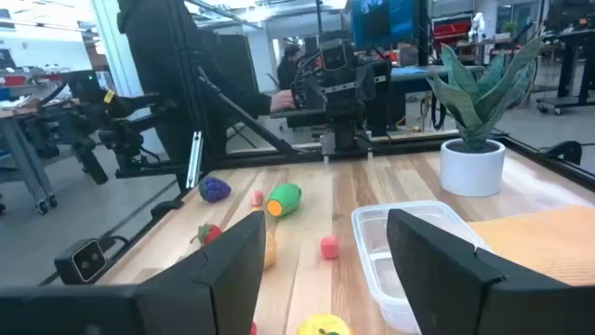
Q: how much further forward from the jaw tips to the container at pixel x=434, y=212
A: 9.6 in
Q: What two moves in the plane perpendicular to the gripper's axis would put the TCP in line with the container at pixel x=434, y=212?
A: Right: 6.4 in, then down: 5.1 in
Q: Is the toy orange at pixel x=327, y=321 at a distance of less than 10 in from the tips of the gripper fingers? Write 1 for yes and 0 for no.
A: 1
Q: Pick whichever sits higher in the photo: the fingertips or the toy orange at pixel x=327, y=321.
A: The fingertips
